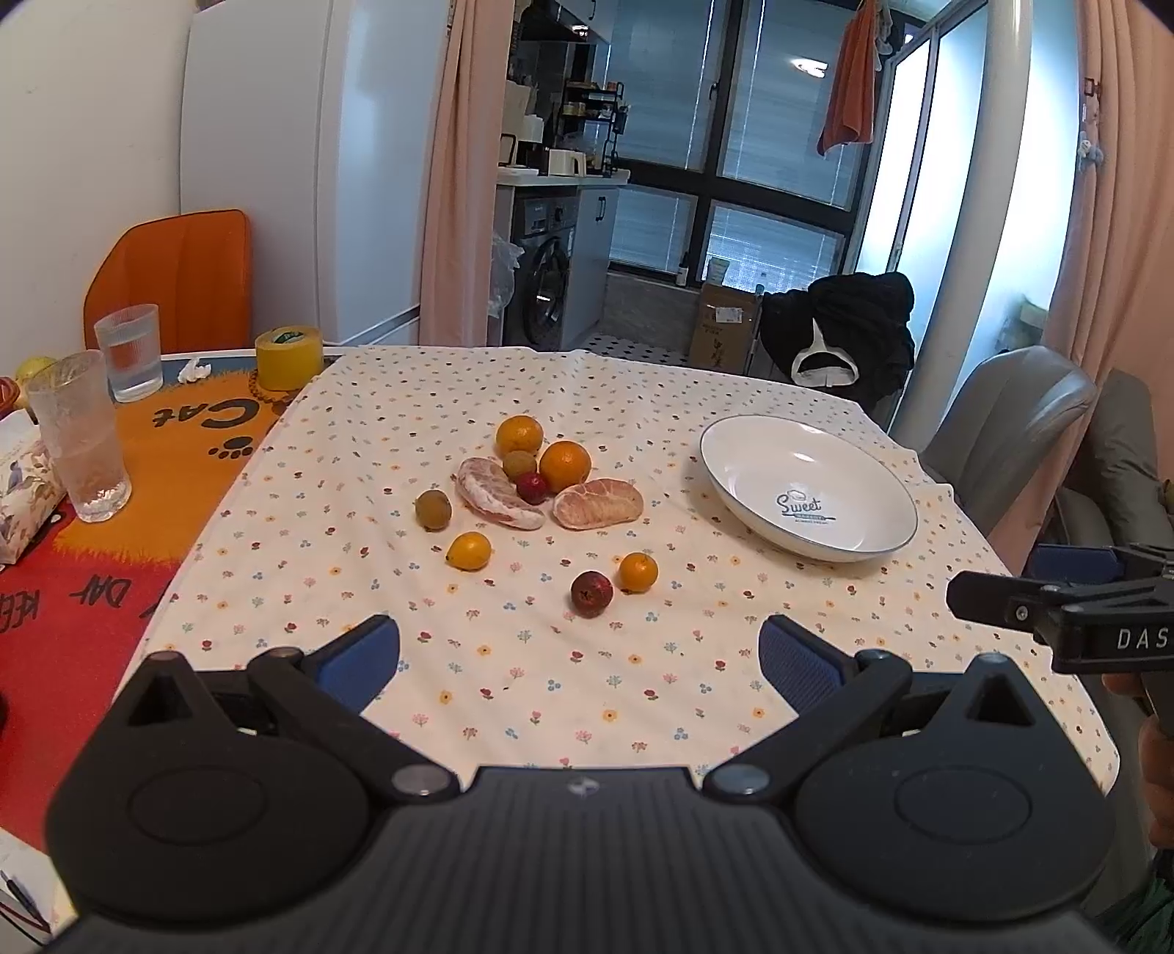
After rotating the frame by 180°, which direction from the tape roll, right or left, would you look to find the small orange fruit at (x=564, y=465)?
left
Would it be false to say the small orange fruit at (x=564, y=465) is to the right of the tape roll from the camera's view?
no
